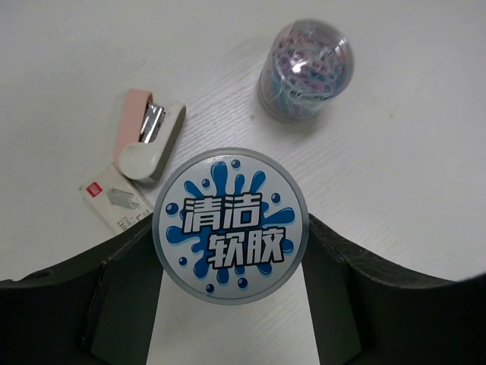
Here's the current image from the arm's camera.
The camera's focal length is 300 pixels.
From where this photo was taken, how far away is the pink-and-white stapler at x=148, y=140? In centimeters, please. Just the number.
20.7
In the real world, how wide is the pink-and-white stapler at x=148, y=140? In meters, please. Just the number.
0.038
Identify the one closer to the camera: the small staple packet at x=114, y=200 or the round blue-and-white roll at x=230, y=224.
round blue-and-white roll
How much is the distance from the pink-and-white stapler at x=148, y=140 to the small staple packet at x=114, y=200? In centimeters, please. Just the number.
4.8
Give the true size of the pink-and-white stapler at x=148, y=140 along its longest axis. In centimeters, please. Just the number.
5.8
